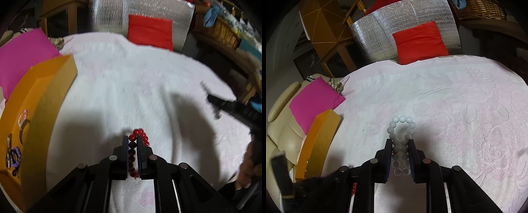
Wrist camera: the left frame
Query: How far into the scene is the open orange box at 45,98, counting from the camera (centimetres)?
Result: 12.2 cm
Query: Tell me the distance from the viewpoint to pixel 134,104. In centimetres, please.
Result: 20.7 cm
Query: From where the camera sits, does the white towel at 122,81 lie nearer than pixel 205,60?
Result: yes
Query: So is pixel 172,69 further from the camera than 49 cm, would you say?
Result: no
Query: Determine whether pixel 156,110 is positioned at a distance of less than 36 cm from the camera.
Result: yes
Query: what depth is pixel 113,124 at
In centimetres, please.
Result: 17.3 cm
